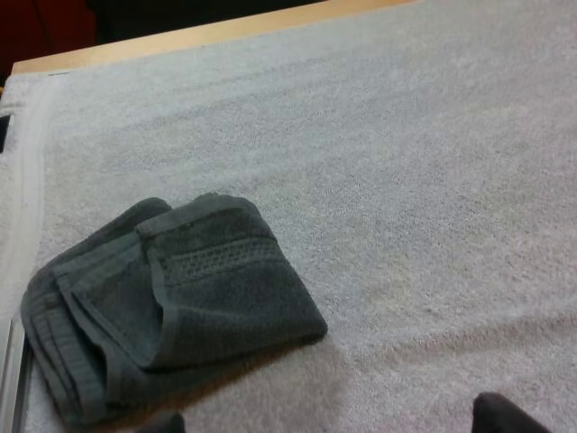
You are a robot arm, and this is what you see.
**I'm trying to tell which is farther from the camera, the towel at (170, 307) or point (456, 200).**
point (456, 200)

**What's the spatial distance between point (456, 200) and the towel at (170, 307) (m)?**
around 0.269 metres

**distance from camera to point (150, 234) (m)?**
around 0.438 metres

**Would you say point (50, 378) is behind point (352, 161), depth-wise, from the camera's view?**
no

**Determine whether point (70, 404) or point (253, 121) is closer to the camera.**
point (70, 404)

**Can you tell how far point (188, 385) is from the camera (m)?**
around 0.396 metres

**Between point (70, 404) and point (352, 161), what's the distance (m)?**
around 0.329 metres

